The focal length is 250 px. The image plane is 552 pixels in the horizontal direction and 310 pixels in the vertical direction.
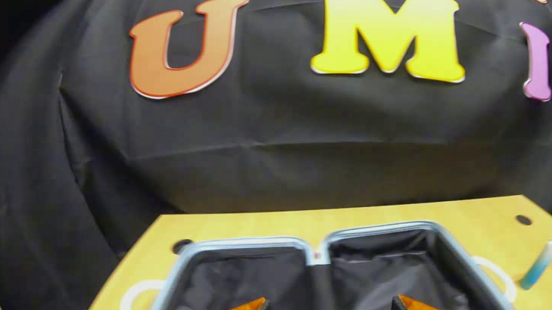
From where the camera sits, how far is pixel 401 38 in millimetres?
407

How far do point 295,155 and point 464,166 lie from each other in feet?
1.401

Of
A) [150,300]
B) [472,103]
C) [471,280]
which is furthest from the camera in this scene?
[472,103]

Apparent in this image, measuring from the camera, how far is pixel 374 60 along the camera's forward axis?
433mm

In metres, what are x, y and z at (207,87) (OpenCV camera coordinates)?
(-0.151, -0.168, 0.488)

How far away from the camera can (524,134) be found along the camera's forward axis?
40.3 cm

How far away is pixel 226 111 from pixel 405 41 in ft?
1.351

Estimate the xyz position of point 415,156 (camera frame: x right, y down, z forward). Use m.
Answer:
(0.311, -0.006, 0.478)

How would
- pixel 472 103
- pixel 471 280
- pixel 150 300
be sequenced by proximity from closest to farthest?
pixel 471 280 < pixel 150 300 < pixel 472 103

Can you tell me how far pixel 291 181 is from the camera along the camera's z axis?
52.7 centimetres

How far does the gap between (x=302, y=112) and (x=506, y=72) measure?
0.556 m

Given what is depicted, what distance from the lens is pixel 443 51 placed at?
39.9cm

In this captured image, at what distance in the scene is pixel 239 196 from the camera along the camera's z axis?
0.551 m

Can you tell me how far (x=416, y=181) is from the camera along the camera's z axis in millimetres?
497

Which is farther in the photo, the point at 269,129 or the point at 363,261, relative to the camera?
the point at 269,129

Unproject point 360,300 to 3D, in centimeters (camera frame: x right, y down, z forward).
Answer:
(10.7, 22.7, 25.7)

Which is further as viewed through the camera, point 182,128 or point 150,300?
point 182,128

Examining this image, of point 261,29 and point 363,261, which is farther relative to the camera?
point 261,29

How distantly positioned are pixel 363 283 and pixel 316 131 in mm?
340

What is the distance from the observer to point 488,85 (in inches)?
15.61

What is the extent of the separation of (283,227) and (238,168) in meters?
0.177

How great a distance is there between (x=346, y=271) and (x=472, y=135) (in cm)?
47.5

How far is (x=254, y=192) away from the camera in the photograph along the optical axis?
1.785ft
